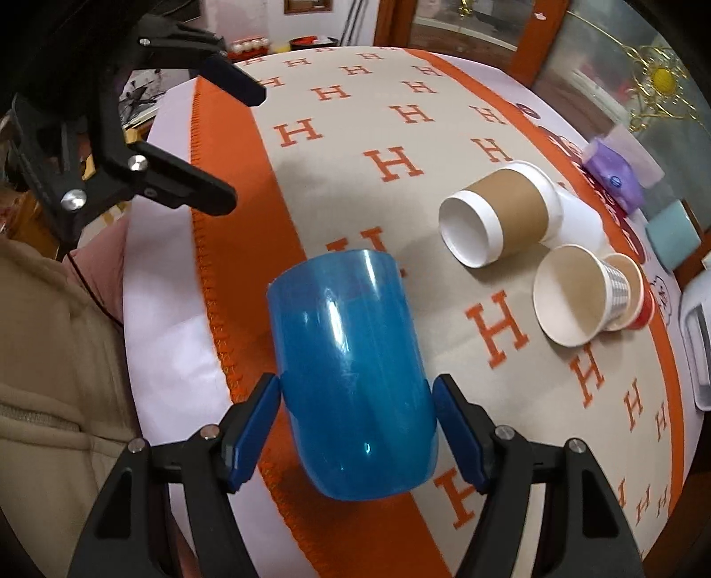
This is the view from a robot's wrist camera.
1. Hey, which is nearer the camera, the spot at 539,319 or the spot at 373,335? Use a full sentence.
Comparing the spot at 539,319 with the spot at 373,335, the nearer to the camera is the spot at 373,335.
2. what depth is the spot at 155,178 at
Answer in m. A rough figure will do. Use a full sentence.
The spot at 155,178 lies at roughly 0.07 m from the camera.
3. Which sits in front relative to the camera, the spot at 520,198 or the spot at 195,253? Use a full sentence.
Looking at the spot at 520,198 and the spot at 195,253, the camera sits closer to the spot at 520,198.
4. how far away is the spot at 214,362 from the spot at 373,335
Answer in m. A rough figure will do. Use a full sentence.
The actual distance between the spot at 373,335 and the spot at 214,362 is close to 0.11 m.
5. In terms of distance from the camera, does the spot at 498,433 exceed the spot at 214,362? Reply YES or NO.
NO
